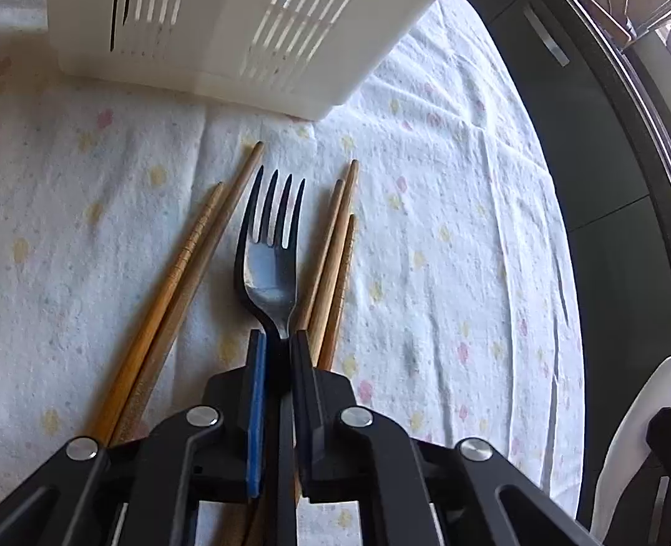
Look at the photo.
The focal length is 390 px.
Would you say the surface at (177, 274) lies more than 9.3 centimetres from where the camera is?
yep

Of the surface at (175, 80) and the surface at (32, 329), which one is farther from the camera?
the surface at (175, 80)

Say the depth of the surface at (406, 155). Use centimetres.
about 20.1 centimetres

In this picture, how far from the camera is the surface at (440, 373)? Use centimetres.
about 17.4 centimetres

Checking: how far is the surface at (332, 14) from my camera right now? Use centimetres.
about 11.0 centimetres

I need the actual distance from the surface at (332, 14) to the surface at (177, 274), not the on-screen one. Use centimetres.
about 10.5 centimetres

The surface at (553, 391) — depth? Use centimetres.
about 22.0 centimetres

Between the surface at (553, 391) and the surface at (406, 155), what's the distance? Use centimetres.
about 18.1 centimetres

